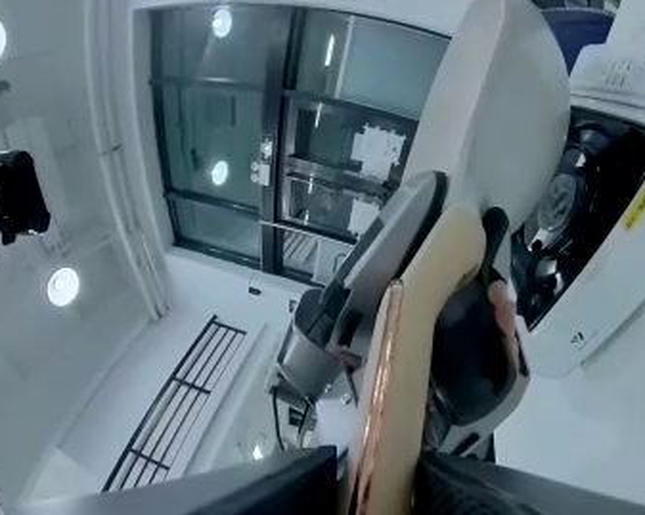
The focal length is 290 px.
[request] what depth is the point at <142, 259> at
Use m.
[reply] 4.38 m, roughly.
[request] How far are the point at <580, 427> and the point at <372, 87> from each other? Use m.
[reply] I'd say 3.20 m.
[request] I need to know which is nearer the camera, the point at <603, 475> or the point at <200, 376>.
[reply] Should be the point at <603, 475>.
[request] The point at <395, 77> from the point at <603, 475>, distance? Use m.
[reply] Roughly 3.21 m in a straight line.
[request] I want to know how far the point at <372, 87> is from the camera. Use m.
[reply] I'd estimate 2.75 m.
[request] What's the depth of the point at <422, 96> in this frame? Use m.
[reply] The depth is 2.64 m.
[request] Which is closer to where the photo was taken from, the point at <580, 427> or the point at <395, 77>?
[reply] the point at <580, 427>
